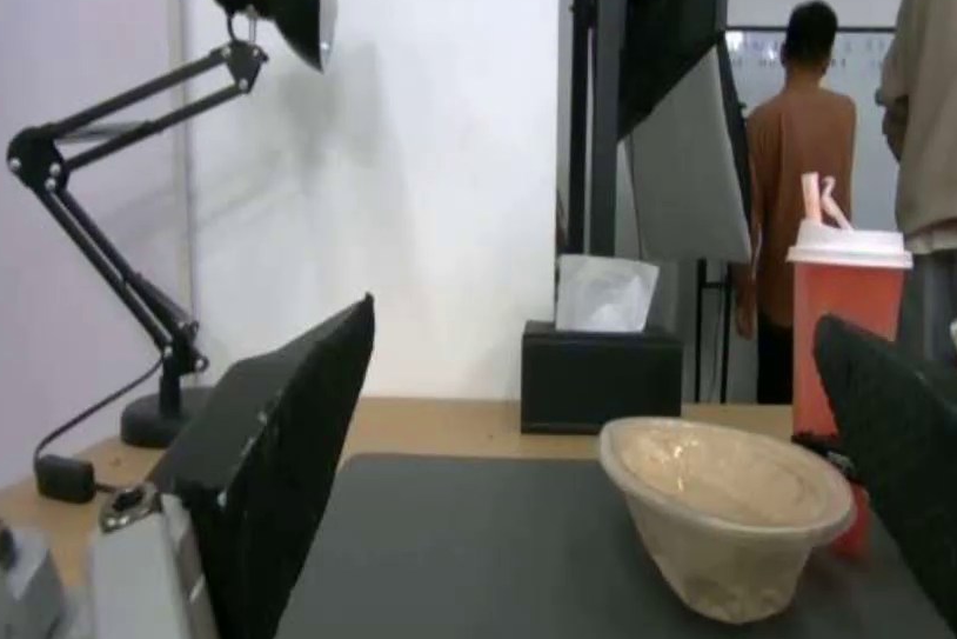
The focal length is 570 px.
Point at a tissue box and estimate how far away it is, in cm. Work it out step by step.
Pixel: (586, 380)
Edge pixels: (522, 377), (681, 381)
Apparent span = sqrt((681 - 522)**2 + (381 - 377)**2) = 159 px
Physical span ~ 19.1 cm
Depth = focal length * physical span / apparent span = 570 * 19.1 / 159 = 68.5 cm
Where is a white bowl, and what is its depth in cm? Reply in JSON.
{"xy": [774, 498], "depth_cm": 41.3}
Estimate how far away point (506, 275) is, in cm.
83.8
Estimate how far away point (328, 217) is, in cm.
83.0
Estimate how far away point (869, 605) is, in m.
0.381
